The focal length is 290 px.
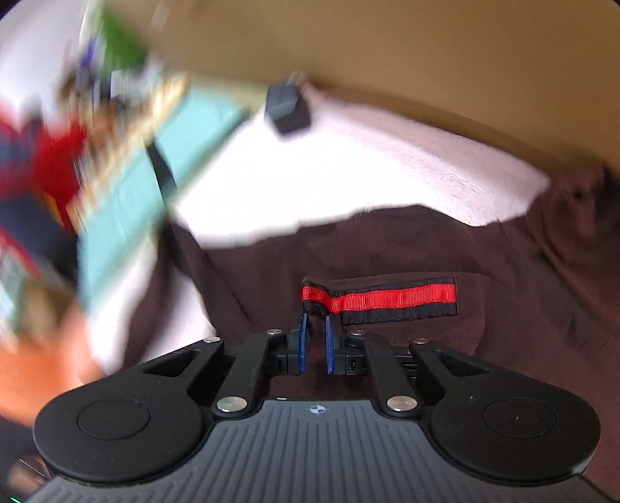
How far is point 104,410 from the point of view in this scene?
4.6cm

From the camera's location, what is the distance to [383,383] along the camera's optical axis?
6.8 centimetres

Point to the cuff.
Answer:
[382,300]

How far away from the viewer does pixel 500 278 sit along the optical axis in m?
0.145

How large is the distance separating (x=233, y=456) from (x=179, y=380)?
3.0 centimetres

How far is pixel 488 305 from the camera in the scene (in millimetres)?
142

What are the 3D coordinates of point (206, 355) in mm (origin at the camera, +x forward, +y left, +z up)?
(80, 33, -28)

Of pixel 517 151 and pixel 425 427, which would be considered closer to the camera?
pixel 425 427

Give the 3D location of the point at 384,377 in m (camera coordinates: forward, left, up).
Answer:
(0.071, -0.018, -0.030)

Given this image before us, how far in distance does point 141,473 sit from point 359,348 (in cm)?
8.2

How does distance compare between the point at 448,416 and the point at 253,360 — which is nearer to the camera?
the point at 448,416

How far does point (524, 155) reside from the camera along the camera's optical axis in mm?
168

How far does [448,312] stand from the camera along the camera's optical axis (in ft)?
0.481

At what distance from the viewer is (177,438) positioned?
0.145 feet

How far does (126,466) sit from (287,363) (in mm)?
68

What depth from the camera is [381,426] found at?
5.2cm

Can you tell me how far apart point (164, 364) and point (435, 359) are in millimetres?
81
